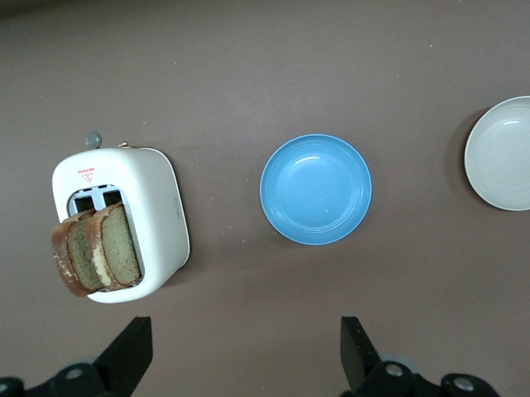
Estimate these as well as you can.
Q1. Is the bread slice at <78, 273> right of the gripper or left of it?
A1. left

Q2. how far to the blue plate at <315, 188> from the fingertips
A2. 445mm

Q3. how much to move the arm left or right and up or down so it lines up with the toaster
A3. 225mm to the left, 71mm up

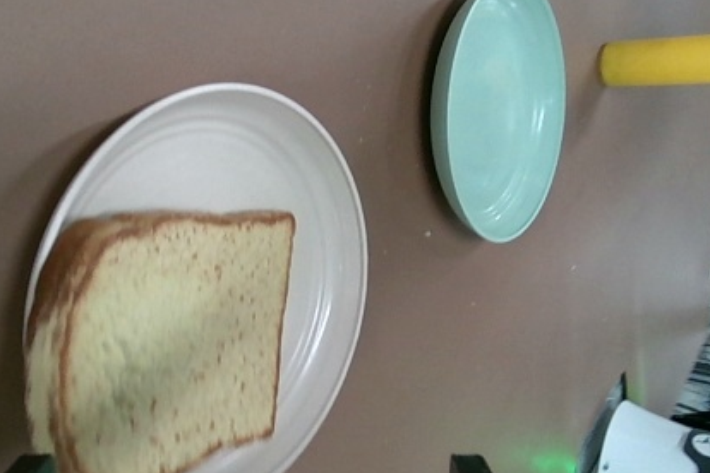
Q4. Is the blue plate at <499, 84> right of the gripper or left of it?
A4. right

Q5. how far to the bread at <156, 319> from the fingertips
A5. 114mm

